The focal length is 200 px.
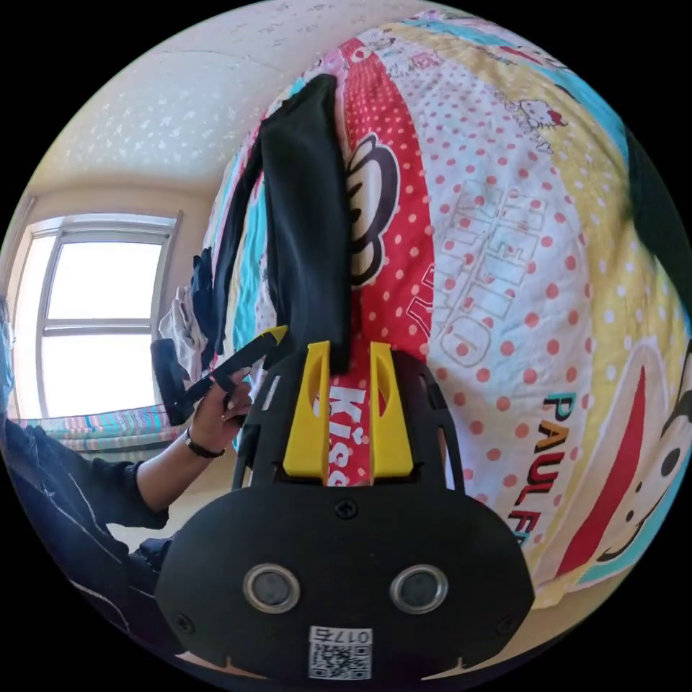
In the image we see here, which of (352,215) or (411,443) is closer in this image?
(411,443)

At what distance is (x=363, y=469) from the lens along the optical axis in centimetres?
14.0

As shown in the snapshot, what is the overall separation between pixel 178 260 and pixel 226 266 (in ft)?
4.12

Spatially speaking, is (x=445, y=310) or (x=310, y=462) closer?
(x=310, y=462)

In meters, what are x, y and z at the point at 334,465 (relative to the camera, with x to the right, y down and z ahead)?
(-0.010, 0.095, 0.159)

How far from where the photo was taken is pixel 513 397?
7.8cm

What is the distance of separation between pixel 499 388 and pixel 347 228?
6.68 inches

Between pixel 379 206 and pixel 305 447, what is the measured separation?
180 mm

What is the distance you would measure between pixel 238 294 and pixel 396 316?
37.1 cm

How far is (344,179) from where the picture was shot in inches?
6.55

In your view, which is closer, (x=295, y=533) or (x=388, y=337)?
(x=295, y=533)

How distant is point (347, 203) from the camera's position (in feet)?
0.54

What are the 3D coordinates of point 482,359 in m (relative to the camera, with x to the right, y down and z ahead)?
(0.072, 0.003, 0.093)

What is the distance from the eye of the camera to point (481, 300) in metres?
0.10

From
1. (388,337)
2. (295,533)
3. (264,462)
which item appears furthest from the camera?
(388,337)

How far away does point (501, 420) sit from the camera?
0.08 metres

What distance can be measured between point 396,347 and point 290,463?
101 mm

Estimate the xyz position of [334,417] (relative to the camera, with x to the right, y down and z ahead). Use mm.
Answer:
(-10, 53, 165)

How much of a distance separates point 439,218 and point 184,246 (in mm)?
1794

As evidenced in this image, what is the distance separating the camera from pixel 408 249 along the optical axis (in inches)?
5.02

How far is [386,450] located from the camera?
6.5cm

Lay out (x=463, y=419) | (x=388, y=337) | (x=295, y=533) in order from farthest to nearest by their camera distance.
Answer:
(x=388, y=337) → (x=463, y=419) → (x=295, y=533)

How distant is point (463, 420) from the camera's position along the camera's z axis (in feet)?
0.32
